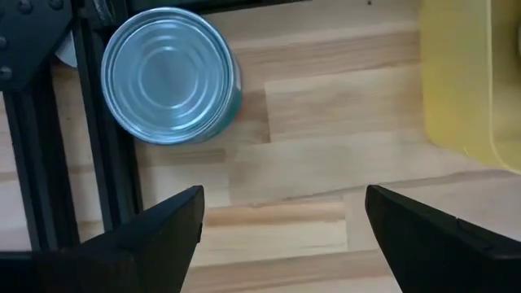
[request] Relative to the gripper's current aim, how far over and up or down is the yellow bin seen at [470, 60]?
[reply] Shift it 9.3 centimetres to the right and 5.2 centimetres up.
[request] Please report the left/right offset of the round metal can from the gripper.
[reply] Looks like 6.5 centimetres to the left.
[request] What's the vertical misalignment between the gripper heading and the round metal can, seen in the wrist cam?
[reply] Around 4.5 centimetres up, I think.
[request] the depth at the round metal can?
[reply] Estimated at 15.7 centimetres.
[request] In gripper-forward terms, how far away is the yellow bin from the tips?
[reply] The yellow bin is 4.0 centimetres ahead.
